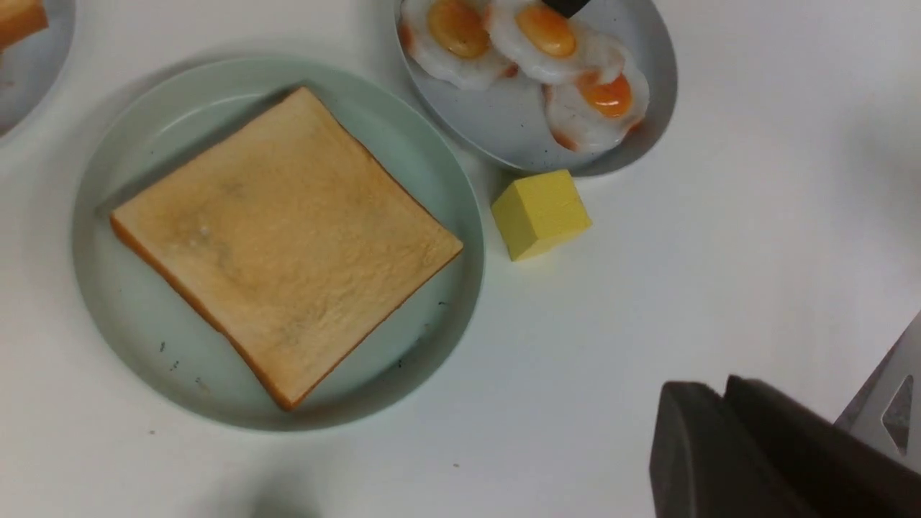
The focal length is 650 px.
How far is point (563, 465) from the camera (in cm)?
33.3
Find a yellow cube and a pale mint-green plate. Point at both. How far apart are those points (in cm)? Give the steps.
Yellow cube: at (538, 209), depth ≈ 33.7 cm
Pale mint-green plate: at (199, 105), depth ≈ 32.4 cm
Gap in the image plane ≈ 17.7 cm
Depth gap = 33.7 − 32.4 = 1.3 cm
Straight-line distance = √(gap in the image plane² + depth gap²) = √(17.7² + 1.3²) = 17.7 cm
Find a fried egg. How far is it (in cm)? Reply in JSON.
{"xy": [446, 44], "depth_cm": 38.0}
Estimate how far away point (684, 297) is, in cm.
39.2
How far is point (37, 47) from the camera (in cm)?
30.6
